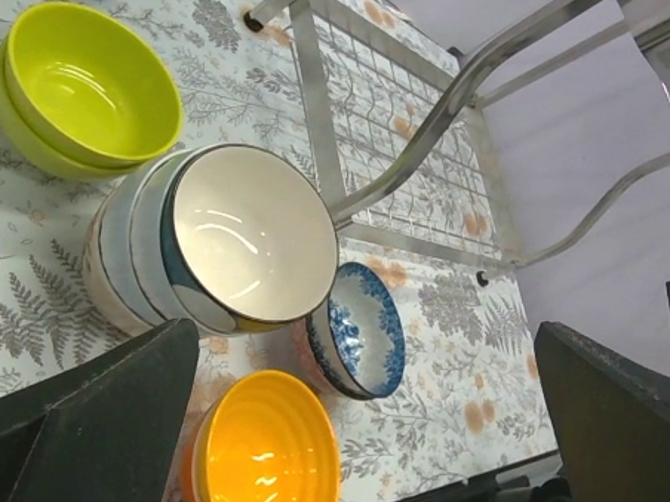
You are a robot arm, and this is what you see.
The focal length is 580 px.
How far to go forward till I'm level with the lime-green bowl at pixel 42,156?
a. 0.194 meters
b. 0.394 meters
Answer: a
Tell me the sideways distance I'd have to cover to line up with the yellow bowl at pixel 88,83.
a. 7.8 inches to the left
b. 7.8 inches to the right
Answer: a
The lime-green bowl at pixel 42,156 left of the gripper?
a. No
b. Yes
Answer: b
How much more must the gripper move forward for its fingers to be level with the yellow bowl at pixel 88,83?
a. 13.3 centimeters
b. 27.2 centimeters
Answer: b
